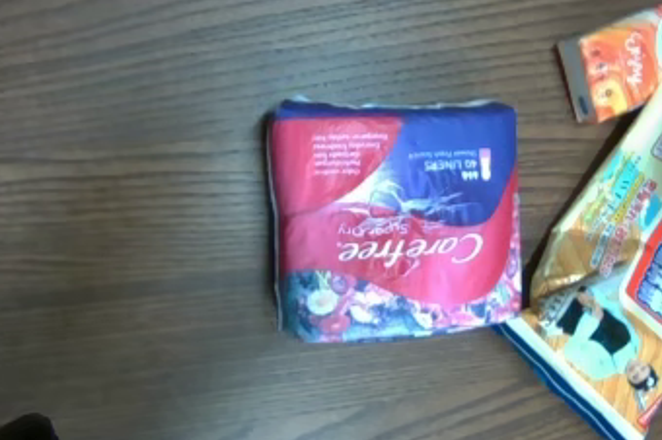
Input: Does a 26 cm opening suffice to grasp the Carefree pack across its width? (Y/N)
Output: Y
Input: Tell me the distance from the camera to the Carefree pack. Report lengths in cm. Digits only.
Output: 31.9
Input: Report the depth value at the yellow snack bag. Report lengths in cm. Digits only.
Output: 39.1
